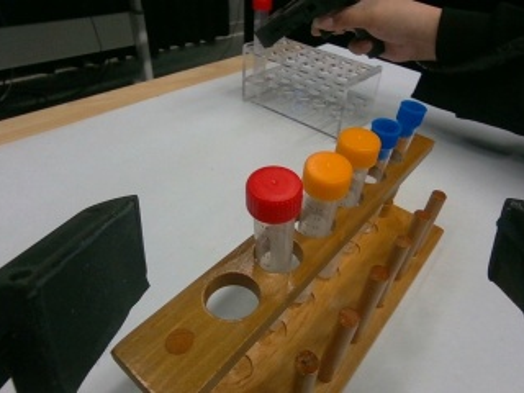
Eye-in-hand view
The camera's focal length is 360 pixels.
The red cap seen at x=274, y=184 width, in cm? The red cap seen at x=274, y=184 measures 1.9 cm across.
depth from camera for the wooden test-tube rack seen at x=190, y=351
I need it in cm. In camera coordinates, the wooden test-tube rack seen at x=190, y=351 has a depth of 12.4 cm.
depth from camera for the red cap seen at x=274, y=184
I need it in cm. In camera coordinates, the red cap seen at x=274, y=184 has a depth of 12.6 cm.
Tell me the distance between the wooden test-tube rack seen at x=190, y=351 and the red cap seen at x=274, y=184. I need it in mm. From the wooden test-tube rack seen at x=190, y=351 to the red cap seen at x=274, y=184 it is 66 mm.
